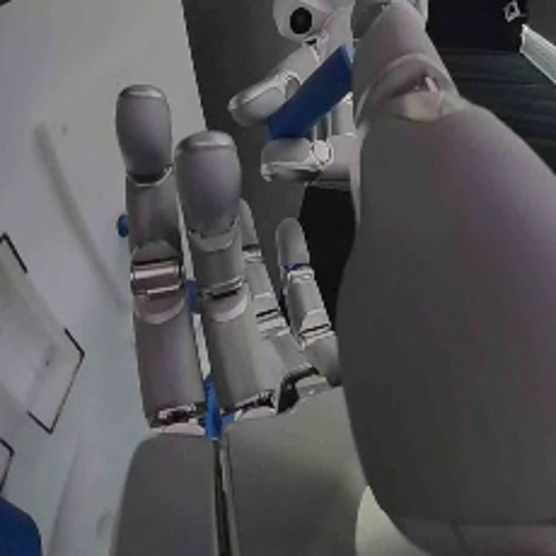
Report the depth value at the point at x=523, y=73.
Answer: ~62 in
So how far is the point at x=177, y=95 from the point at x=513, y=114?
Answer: ~72 in
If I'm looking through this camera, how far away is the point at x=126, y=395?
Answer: ~9 in
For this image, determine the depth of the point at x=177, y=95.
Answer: ~10 in
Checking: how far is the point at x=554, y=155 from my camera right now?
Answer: ~44 in
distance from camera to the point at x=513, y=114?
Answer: ~52 in
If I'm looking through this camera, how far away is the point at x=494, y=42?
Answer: ~72 in
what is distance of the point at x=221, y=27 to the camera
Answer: ~12 in
